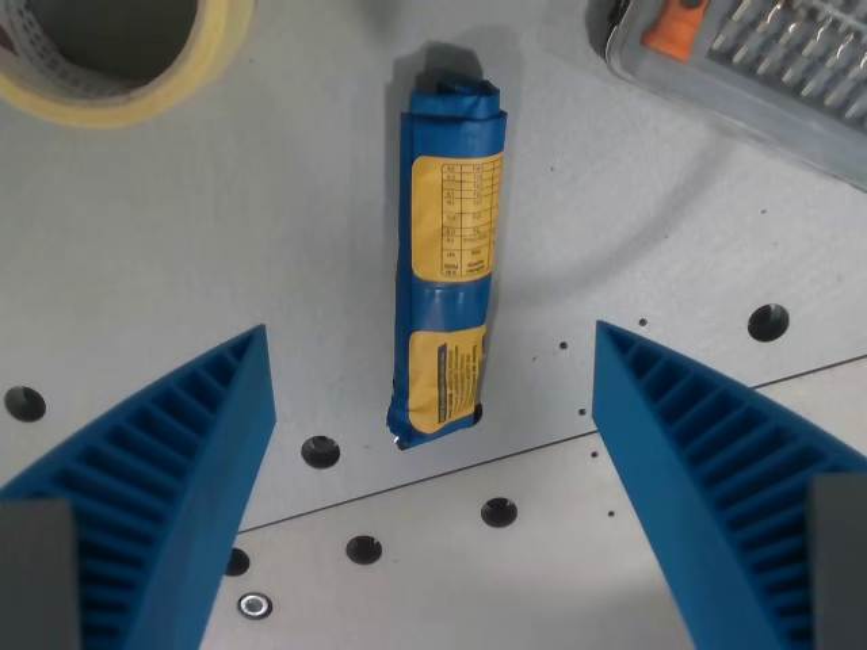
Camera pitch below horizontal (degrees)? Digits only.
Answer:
65
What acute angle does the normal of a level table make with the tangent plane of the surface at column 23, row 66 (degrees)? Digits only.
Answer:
1
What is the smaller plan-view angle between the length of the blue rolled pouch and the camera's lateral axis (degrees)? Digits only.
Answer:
88
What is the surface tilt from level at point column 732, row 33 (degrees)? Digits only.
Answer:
16
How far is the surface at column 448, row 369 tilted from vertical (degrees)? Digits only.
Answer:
76
